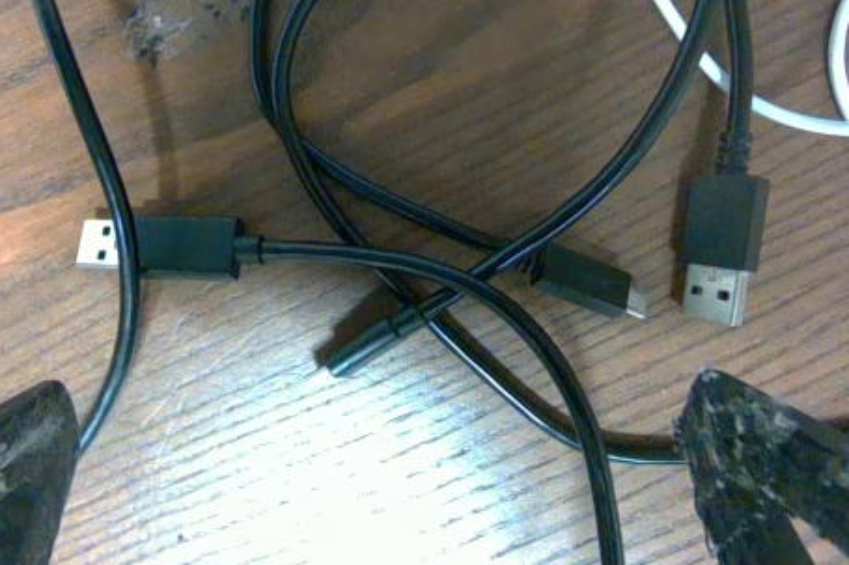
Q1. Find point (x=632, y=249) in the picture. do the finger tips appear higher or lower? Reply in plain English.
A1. In the picture, the finger tips appear lower than point (x=632, y=249).

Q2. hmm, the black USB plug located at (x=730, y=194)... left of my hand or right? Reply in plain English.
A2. To grasp the black USB plug located at (x=730, y=194), the jaws have to slide right.

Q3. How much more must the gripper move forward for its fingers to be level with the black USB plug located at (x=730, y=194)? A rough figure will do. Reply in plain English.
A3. In the pointing direction, the distance still to close between the jaws and the black USB plug located at (x=730, y=194) is 5 centimetres.

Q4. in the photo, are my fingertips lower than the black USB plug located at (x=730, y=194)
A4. Yes.

